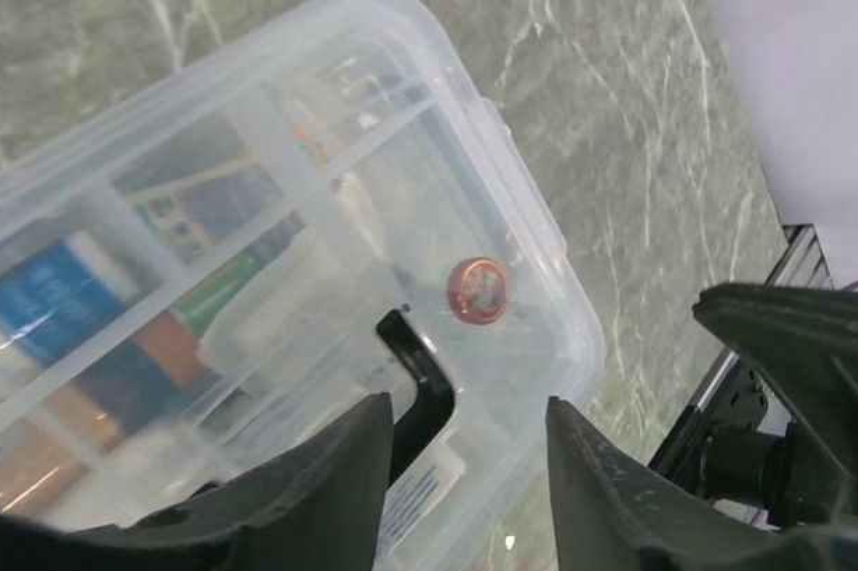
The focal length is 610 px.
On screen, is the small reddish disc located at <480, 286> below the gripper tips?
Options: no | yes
no
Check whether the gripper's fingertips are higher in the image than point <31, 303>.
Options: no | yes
no
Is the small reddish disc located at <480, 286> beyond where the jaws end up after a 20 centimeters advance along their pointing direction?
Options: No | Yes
No
